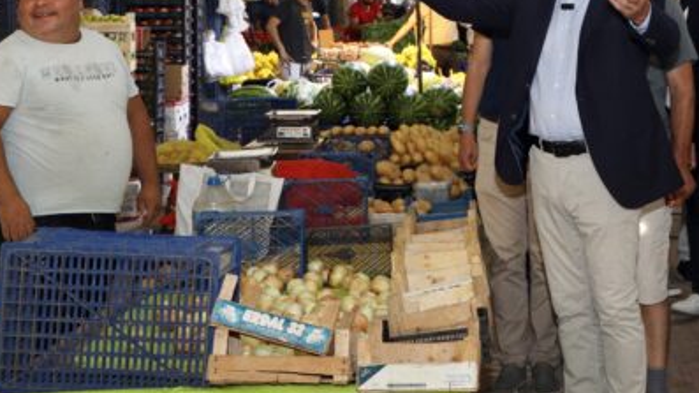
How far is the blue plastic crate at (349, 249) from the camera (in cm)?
454.3
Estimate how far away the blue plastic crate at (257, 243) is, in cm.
427.7
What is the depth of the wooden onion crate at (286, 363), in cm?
322.5
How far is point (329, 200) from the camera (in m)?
4.97
